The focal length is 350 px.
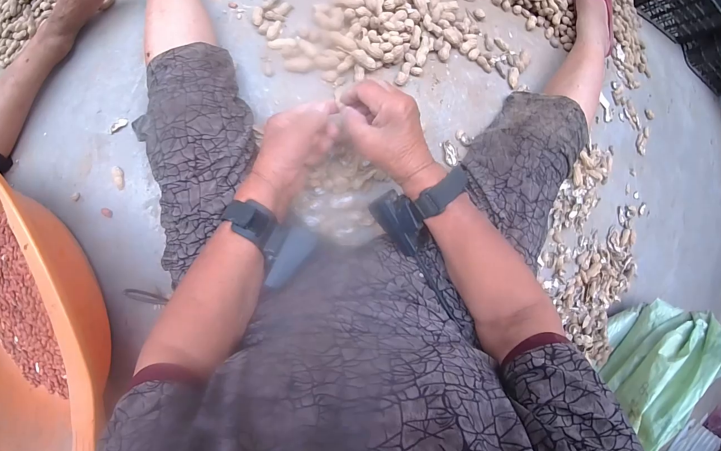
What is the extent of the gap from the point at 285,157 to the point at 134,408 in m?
0.27

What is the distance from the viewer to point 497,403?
0.726 ft

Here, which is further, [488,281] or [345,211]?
[345,211]

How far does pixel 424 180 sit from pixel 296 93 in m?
0.23

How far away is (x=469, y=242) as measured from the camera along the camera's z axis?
13.24 inches

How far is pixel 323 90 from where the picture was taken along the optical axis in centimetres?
45.3

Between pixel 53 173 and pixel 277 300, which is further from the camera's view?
pixel 53 173

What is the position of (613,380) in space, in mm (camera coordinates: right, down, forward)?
(480, 294, 465)

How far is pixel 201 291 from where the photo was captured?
27.4cm

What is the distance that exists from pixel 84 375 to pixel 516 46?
768mm

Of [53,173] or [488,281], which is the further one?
[53,173]

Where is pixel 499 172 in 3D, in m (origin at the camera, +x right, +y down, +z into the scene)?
(0.170, -0.063, 0.392)

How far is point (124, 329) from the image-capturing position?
0.43 metres

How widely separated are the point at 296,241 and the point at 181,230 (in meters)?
0.12

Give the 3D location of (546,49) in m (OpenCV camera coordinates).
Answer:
(0.355, -0.317, 0.511)

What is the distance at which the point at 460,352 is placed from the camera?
0.27m

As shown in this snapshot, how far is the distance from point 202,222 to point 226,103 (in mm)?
141

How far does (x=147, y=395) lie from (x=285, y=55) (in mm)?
450

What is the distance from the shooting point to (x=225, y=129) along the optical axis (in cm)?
35.1

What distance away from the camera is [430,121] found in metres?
0.48

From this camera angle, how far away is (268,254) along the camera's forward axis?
1.089ft
